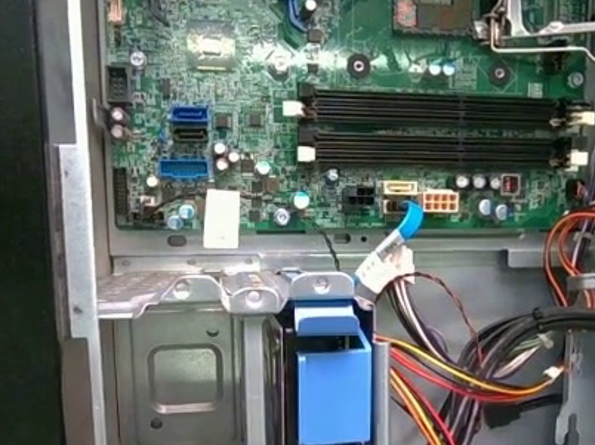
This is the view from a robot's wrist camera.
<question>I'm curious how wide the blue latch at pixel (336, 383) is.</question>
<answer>0.021 m</answer>
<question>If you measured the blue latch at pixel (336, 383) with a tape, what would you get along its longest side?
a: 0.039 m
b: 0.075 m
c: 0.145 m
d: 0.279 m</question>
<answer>a: 0.039 m</answer>
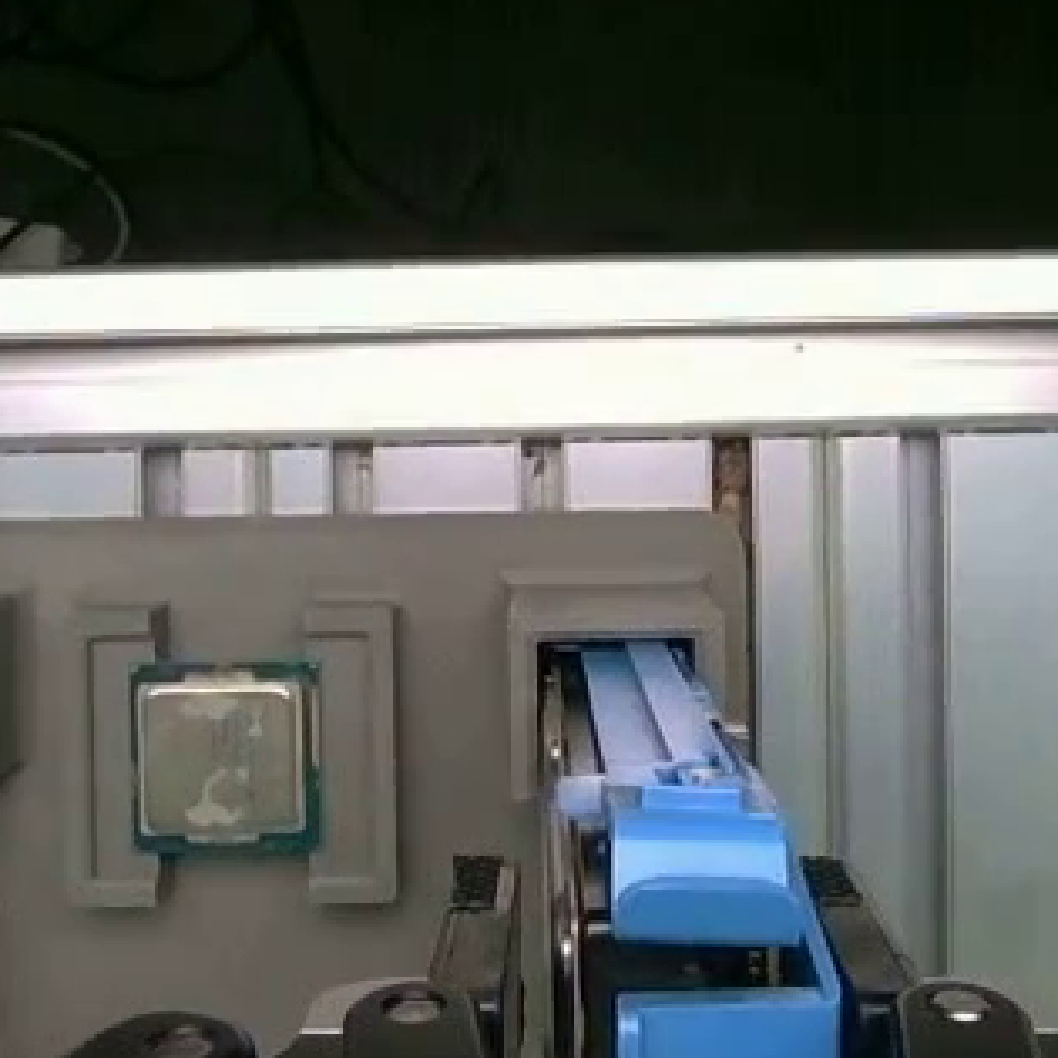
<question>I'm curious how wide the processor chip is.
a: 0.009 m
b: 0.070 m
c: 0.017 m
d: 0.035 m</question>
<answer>d: 0.035 m</answer>
